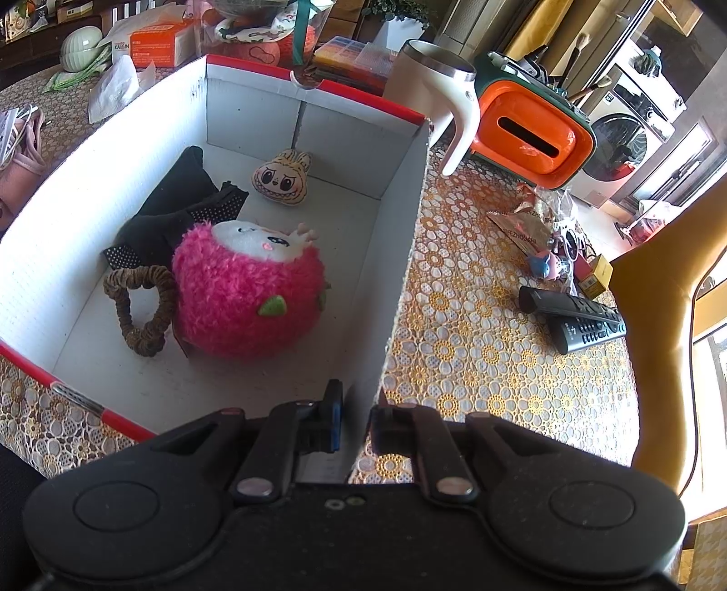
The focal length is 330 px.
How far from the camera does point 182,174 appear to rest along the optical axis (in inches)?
10.15

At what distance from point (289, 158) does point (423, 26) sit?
1585 mm

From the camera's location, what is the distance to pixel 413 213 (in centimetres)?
18.6

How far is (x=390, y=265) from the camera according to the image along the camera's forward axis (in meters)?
0.191

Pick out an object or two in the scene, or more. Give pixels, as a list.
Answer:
- box wall (400, 255)

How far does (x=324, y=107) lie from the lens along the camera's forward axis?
9.90 inches

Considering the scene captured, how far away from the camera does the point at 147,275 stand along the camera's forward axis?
16.9cm

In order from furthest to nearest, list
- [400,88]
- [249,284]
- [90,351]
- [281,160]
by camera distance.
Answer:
[400,88], [281,160], [90,351], [249,284]

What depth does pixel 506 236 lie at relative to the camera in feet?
1.223

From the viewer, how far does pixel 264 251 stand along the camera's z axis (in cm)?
17.9

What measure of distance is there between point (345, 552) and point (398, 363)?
0.730 ft

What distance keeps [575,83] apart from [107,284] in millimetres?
1723

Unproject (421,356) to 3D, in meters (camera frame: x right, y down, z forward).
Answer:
(0.054, 0.038, 0.271)

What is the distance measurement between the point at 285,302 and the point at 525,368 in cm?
24.4

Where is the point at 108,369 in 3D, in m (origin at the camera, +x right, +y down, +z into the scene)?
(-0.173, 0.041, 0.188)

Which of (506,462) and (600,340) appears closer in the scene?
(506,462)

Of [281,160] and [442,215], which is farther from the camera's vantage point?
[442,215]

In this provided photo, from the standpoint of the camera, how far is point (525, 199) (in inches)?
14.97
